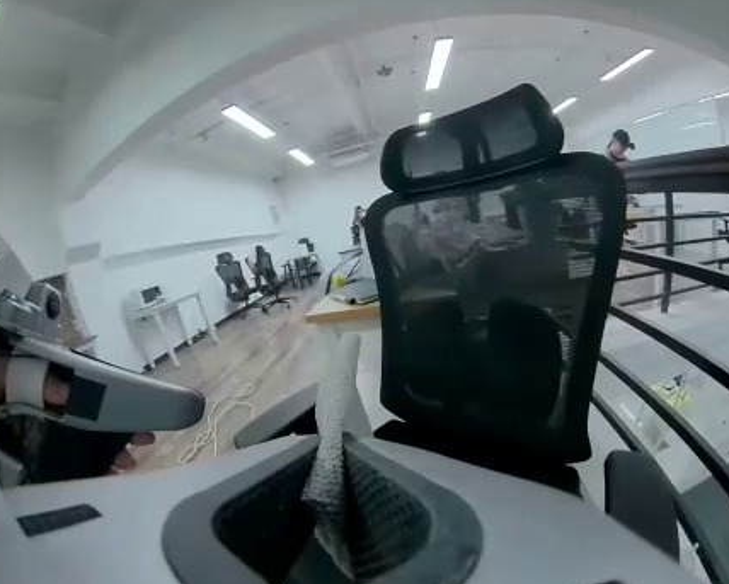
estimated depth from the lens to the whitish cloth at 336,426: 95 mm
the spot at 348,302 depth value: 704 mm
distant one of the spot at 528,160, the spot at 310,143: the spot at 310,143
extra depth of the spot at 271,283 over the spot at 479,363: 3576 mm
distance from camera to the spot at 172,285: 3010 mm
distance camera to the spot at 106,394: 77 mm
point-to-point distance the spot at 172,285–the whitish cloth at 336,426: 3937 mm
